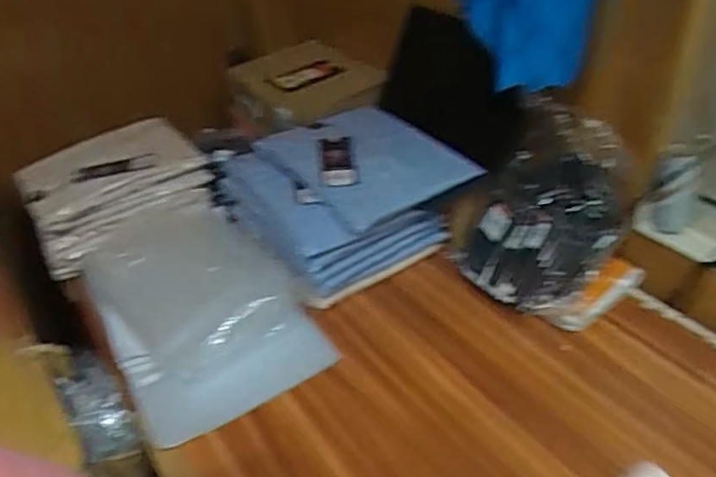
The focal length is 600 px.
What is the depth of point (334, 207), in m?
0.799
